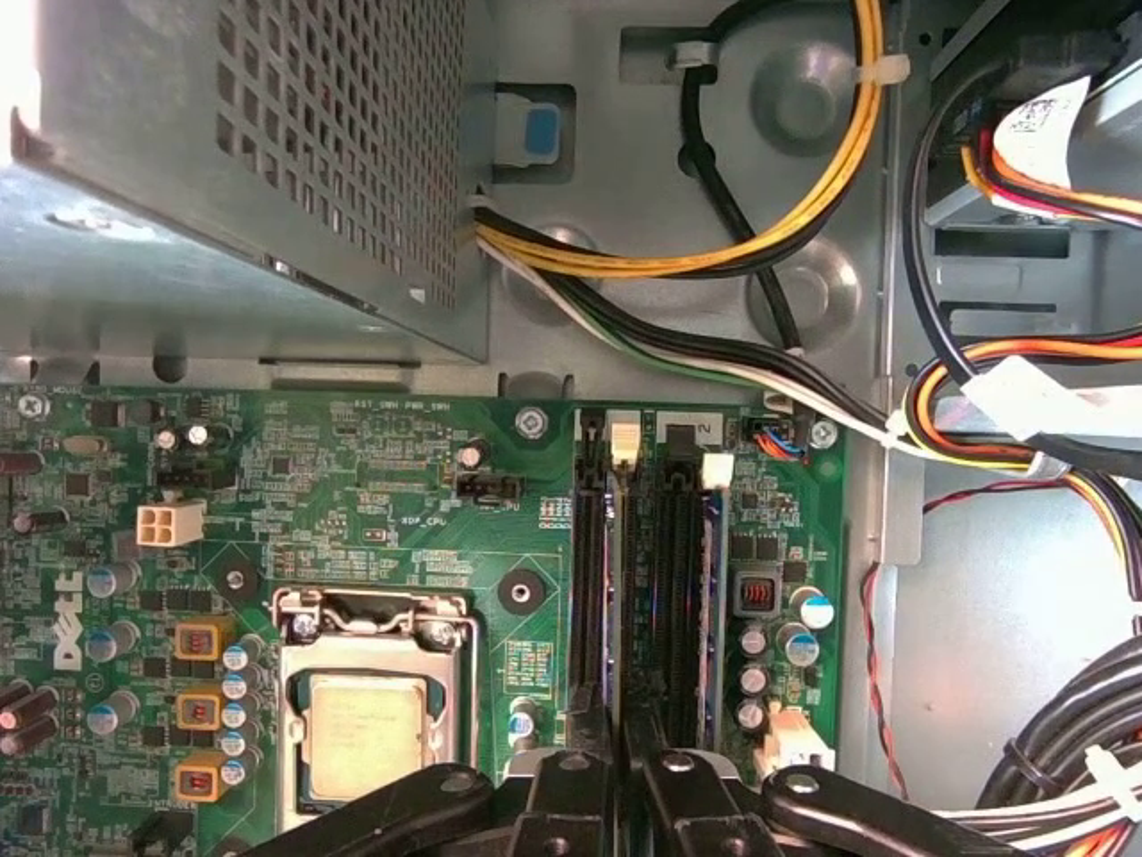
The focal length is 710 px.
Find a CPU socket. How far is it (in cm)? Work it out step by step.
Pixel: (368, 732)
Opposite edges: (279, 710), (478, 705)
Size in pixels = √((478 - 279)² + (710 - 705)²) = 199 px
Physical size ≈ 5.0 cm
Distance = focal length × physical size / size in pixels = 710 × 5.0 / 199 = 17.8 cm
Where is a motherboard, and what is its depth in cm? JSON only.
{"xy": [357, 518], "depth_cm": 18.2}
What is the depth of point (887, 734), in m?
0.183
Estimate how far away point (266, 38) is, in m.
0.065
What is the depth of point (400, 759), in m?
0.177
